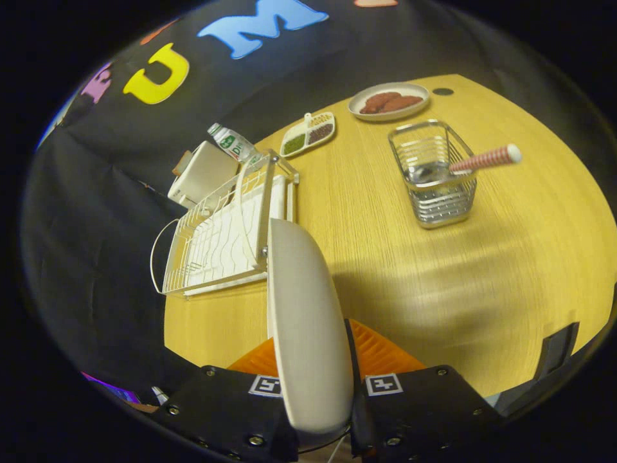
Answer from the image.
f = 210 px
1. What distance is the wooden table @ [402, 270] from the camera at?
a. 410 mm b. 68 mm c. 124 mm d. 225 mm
d
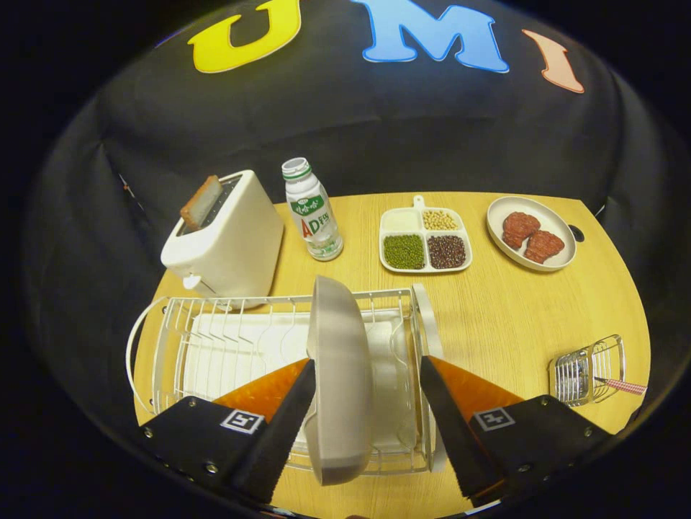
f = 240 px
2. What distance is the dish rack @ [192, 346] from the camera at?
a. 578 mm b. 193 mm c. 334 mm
c
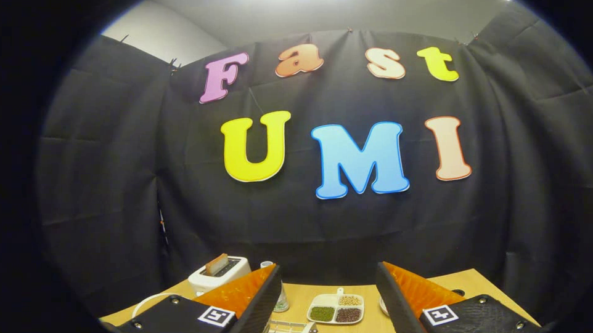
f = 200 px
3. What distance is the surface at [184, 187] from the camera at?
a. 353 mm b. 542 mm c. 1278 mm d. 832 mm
d
